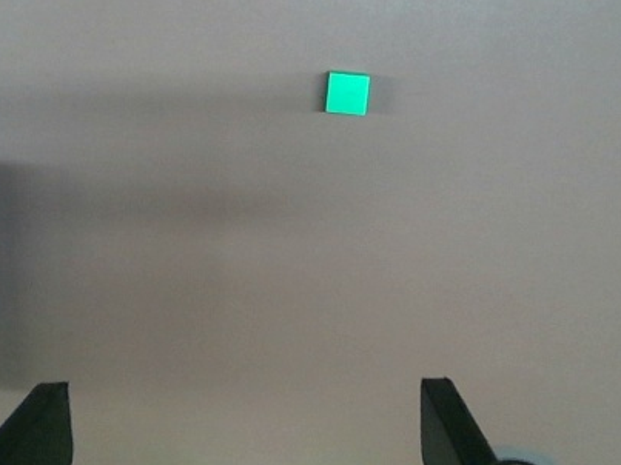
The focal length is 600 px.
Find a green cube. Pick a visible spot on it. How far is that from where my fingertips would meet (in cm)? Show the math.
Where the fingertips would meet: at (246, 390), depth ~ 16.4 cm
Green cube: at (349, 90), depth ~ 53.3 cm
Ahead = object depth - fingertip depth = 53.3 - 16.4 = 36.9 cm
Right of the fingertips ~ 6.7 cm
Down from the fingertips ~ -13.4 cm
Distance = sqrt(ahead**2 + right**2 + down**2) = sqrt(36.9**2 + 6.7**2 + (-13.4)**2) = 39.8 cm
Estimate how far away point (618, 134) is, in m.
0.56
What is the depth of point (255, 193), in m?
0.59
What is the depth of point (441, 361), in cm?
63.0
